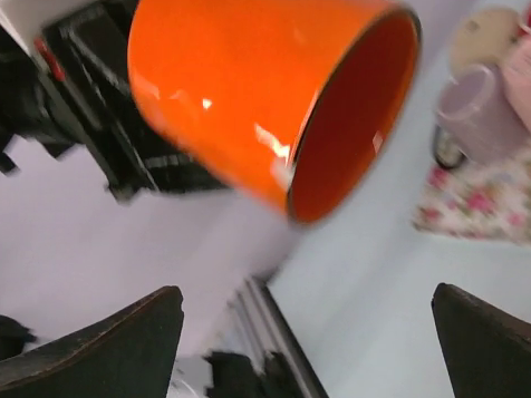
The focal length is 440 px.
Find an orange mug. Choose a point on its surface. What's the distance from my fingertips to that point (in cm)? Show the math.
Where the fingertips would meet: pixel (307, 294), depth ~ 14.9 cm
Orange mug: pixel (272, 75), depth ~ 15.3 cm
Forward = object depth - fingertip depth = 15.3 - 14.9 = 0.4 cm
Right of the fingertips ~ -1.2 cm
Down from the fingertips ~ -7.7 cm
Distance = sqrt(forward**2 + right**2 + down**2) = sqrt(0.4**2 + (-1.2)**2 + (-7.7)**2) = 7.8 cm
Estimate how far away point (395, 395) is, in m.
0.50
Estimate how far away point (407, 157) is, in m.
0.66
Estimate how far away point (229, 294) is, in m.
0.87
